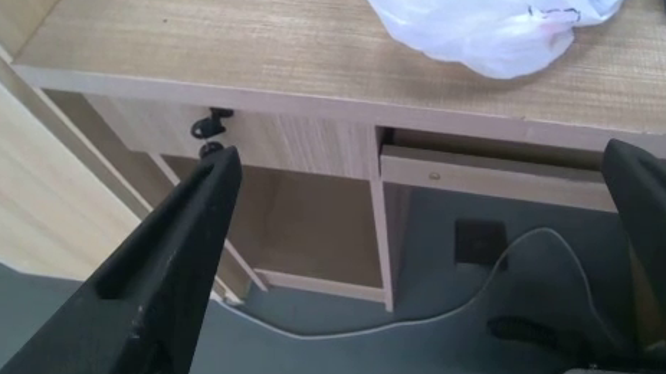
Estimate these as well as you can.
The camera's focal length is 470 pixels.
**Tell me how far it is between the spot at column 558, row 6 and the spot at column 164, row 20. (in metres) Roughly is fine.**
The distance is about 0.33 metres.

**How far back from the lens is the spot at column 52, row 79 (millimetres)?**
Depth: 429 millimetres.

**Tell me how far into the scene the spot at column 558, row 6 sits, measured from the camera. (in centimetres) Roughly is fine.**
I'd estimate 30 centimetres.

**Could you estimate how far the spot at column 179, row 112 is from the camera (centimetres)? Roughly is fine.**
Maybe 44 centimetres.

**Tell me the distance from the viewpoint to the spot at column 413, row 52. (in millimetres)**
Close to 374 millimetres.

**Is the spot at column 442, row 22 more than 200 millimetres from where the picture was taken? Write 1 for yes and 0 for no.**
1

